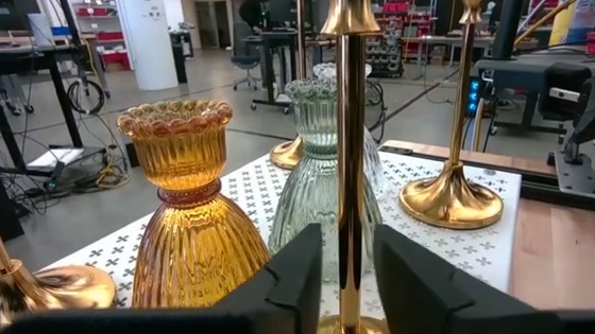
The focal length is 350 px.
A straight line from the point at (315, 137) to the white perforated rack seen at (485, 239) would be five inches long.
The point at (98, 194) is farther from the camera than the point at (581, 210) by seventy-nine inches.
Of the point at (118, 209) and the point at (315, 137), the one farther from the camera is the point at (118, 209).
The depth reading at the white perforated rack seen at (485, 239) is eight inches.
